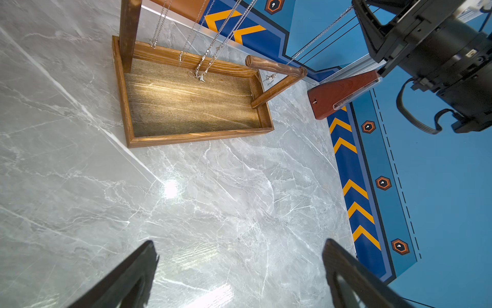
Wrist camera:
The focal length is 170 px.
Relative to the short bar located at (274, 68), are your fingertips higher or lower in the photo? lower
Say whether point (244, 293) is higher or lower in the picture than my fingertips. lower
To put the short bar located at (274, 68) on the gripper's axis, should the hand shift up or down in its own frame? up
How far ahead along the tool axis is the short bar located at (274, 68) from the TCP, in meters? approximately 0.243 meters
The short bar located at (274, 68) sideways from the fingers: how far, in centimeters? 5.4 centimeters right
